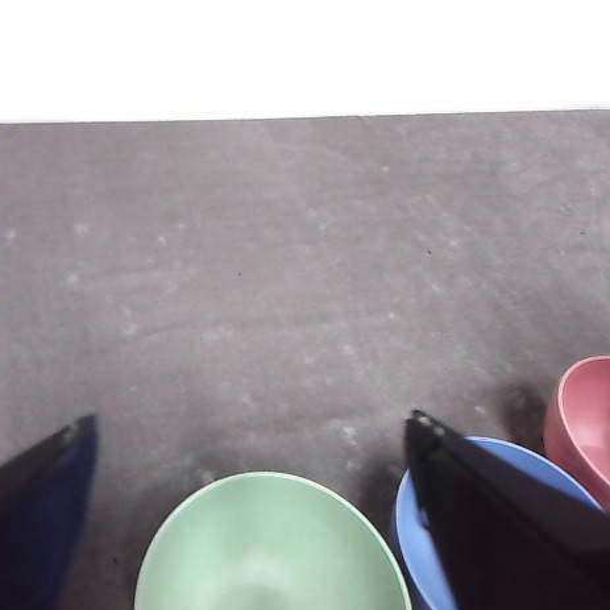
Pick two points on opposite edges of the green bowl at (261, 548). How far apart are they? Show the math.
Actual size ≈ 13.9 cm
Opposite edges: (148, 550), (389, 550)
Size in pixels = 389 - 148 = 241 px
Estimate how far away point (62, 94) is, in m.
0.726
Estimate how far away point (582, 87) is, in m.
0.997
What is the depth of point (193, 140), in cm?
76.8
